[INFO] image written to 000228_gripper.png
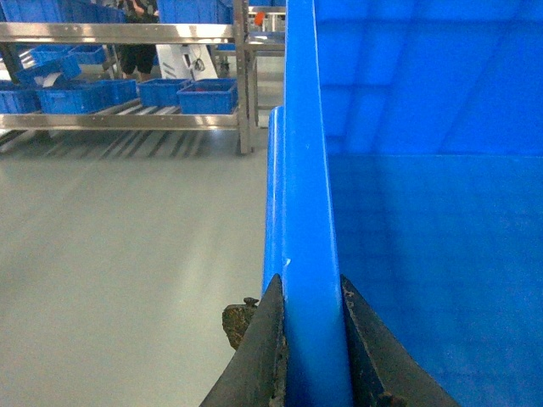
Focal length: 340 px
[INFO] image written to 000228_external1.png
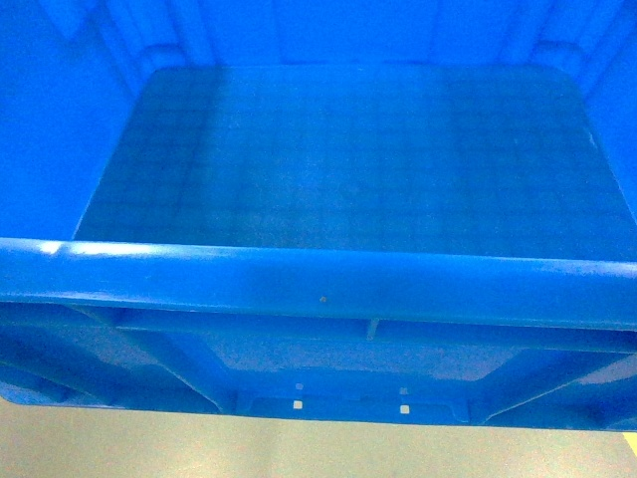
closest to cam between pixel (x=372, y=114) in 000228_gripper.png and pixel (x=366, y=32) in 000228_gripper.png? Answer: pixel (x=366, y=32) in 000228_gripper.png
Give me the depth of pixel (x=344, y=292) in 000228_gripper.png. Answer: approx. 8.7 centimeters
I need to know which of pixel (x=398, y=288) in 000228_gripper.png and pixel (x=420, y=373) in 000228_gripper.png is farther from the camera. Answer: pixel (x=398, y=288) in 000228_gripper.png
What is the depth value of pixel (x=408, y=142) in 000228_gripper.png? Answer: approx. 31.1 centimeters
